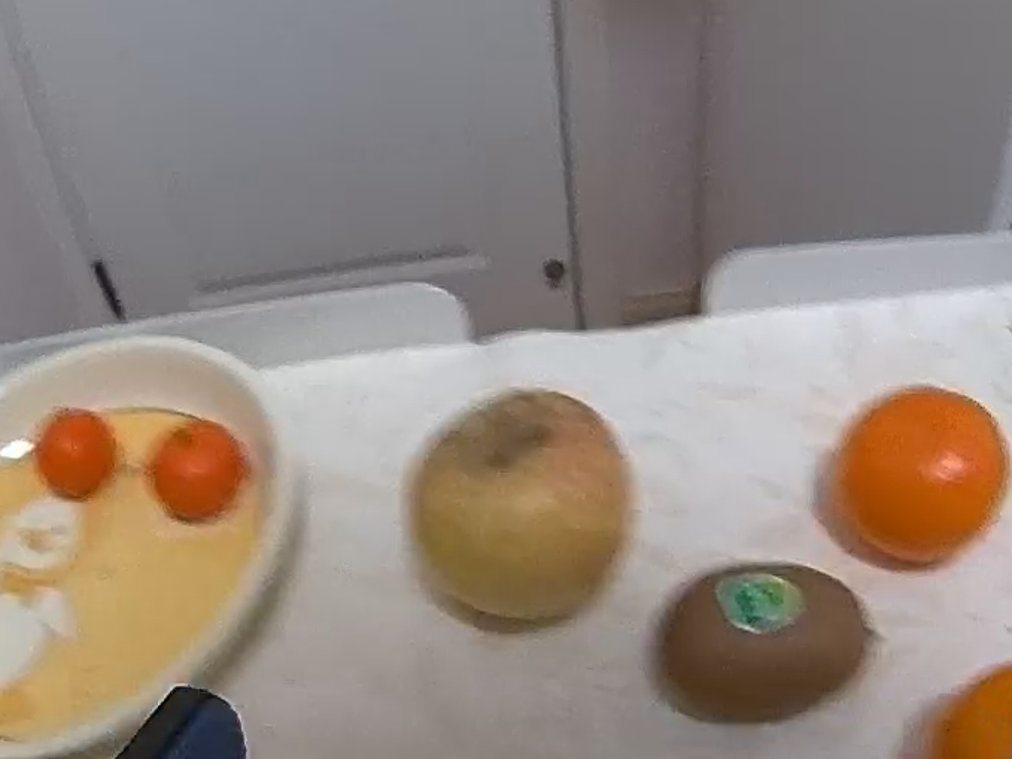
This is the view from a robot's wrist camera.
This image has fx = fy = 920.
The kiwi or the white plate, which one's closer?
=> the kiwi
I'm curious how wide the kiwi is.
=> 2.4 in
